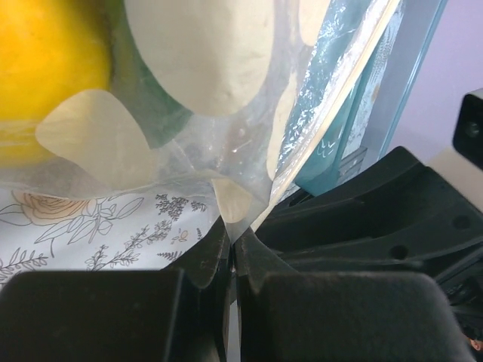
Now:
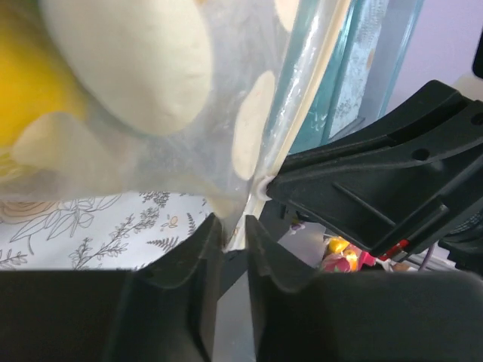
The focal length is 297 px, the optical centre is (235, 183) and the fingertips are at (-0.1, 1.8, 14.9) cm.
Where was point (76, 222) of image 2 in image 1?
[96, 229]
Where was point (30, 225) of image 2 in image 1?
[55, 228]
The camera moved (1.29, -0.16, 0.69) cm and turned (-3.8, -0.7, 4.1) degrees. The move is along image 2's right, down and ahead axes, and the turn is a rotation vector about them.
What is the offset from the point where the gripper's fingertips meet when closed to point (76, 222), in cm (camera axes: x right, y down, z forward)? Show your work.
Match in image 1: (96, 229)
Lens distortion: small
Without the rotation = (96, 229) rotated by (3.8, 0.7, -4.1) degrees = (105, 218)
Parallax in x = 105 − 76 = 29 px
Pixels from centre = 105 − 235 = -130 px
Depth = (focal length × move right − pixels from centre × move ahead) / parallax = (297 × 1.29 − (-130) × 0.69) / 29 = (383.13 − (-89.7)) / 29 = 472.83 / 29 = 16.3 cm
Right of the camera = (x − centre x) × depth / focal length = (76 − 235) × 16.3 / 297 = -8.7 cm
Down from the camera = (y − centre y) × depth / focal length = (222 − 183) × 16.3 / 297 = 2.1 cm
From the fingertips = (right, down, depth) − fingertips = (-8.7, 2.1, 16.3) − (-0.1, 1.8, 14.9) = (-8.6, 0.3, 1.4) cm
If I closed now, would that point be between the fingertips? no
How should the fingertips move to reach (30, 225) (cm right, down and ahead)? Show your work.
Match in image 1: (55, 228)
Lens distortion: small
Without the rotation = (55, 228) rotated by (3.8, 0.7, -4.1) degrees = (64, 220)
Parallax in x = 64 − 30 = 34 px
Pixels from centre = 64 − 235 = -171 px
Depth = (focal length × move right − pixels from centre × move ahead) / parallax = (297 × 1.29 − (-171) × 0.69) / 34 = (383.13 − (-117.99)) / 34 = 501.12 / 34 = 14.7 cm
Right of the camera ≈ -10.3 cm
Down from the camera ≈ 2.1 cm
From the fingertips = (right, down, depth) − fingertips = (-10.3, 2.1, 14.7) − (-0.1, 1.8, 14.9) = (-10.2, 0.3, -0.2) cm
If I closed now, would that point be between the fingertips? no
